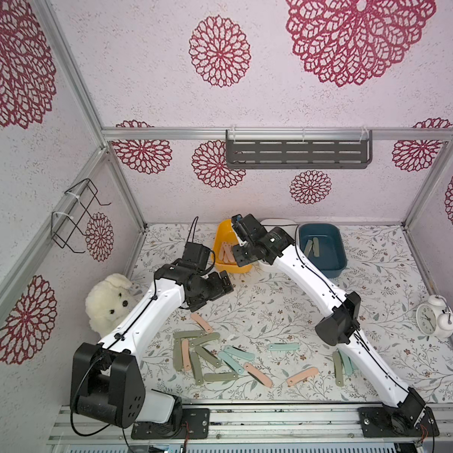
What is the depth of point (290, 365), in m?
0.863
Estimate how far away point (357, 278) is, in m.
1.061
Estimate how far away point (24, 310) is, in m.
0.666
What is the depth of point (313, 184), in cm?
114.3
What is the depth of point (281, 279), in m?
1.061
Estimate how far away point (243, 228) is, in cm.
71.8
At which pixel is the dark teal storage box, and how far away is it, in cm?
(328, 236), 117.2 cm
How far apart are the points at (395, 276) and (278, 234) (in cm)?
62.1
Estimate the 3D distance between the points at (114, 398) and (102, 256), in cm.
69.7
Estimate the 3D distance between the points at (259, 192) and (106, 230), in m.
0.596
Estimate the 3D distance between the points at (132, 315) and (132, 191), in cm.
79.7
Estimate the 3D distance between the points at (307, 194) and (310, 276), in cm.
62.4
